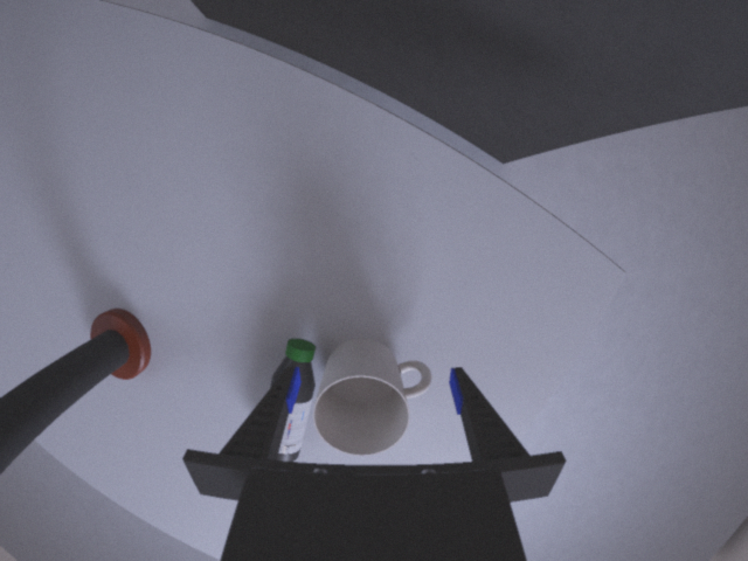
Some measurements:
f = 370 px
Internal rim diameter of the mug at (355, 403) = 8.3 cm
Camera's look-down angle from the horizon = 79 degrees
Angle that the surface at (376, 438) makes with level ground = 89 degrees
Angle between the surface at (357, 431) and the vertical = 1 degree
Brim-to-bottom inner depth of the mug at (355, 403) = 9.3 cm
